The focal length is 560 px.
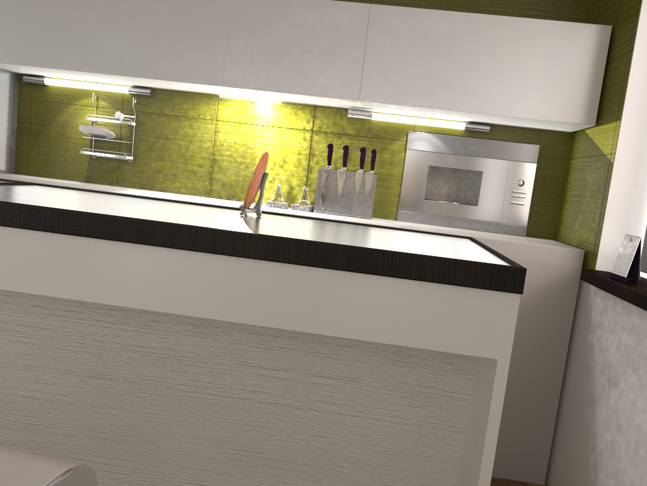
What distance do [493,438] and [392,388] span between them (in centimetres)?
29

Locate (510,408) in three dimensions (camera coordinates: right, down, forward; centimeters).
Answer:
(84, 75, 253)

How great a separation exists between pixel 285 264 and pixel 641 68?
1.87 m

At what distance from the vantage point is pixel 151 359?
1449 millimetres

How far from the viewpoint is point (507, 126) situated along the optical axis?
9.34 feet

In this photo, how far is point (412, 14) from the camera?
2.52 m

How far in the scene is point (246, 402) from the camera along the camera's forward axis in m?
1.44

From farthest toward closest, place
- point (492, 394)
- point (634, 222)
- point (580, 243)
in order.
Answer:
1. point (580, 243)
2. point (634, 222)
3. point (492, 394)

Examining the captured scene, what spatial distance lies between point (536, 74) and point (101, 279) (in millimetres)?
2084

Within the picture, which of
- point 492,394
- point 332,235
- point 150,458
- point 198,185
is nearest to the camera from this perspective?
point 492,394

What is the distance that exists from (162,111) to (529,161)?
1.94 m

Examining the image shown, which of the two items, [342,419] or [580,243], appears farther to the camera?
[580,243]

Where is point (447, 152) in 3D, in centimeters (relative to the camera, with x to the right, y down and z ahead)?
(64, -47, 287)

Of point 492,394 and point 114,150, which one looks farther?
point 114,150

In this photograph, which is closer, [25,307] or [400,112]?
[25,307]

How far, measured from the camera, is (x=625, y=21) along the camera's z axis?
7.70ft

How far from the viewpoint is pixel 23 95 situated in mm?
3075

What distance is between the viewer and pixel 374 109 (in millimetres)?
2826

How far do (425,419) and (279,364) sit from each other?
0.39 m

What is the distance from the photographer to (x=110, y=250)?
1.21 m

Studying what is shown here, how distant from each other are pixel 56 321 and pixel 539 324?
195 cm

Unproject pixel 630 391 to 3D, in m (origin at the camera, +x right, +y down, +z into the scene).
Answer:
(1.05, 0.51, 1.91)

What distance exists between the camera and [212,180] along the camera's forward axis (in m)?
3.03
